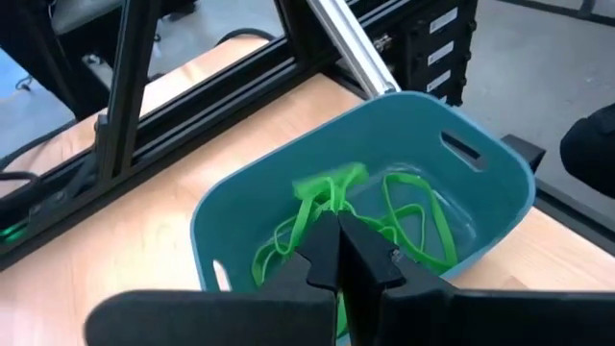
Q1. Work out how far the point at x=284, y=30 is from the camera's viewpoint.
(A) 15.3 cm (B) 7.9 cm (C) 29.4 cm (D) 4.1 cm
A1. (C) 29.4 cm

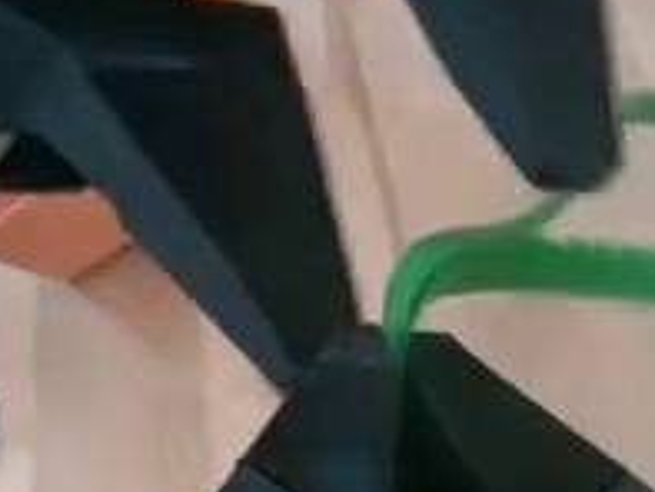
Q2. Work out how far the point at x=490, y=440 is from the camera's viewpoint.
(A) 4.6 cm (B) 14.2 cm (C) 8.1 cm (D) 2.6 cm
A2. (C) 8.1 cm

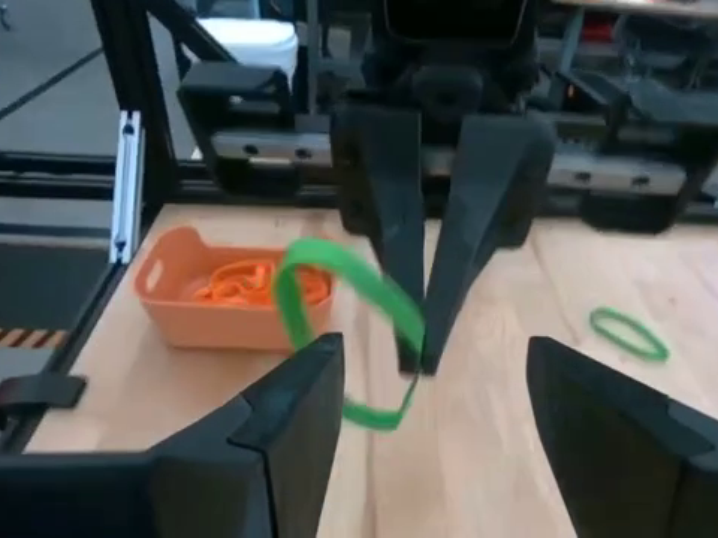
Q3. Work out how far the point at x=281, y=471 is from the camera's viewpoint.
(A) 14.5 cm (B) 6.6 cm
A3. (B) 6.6 cm

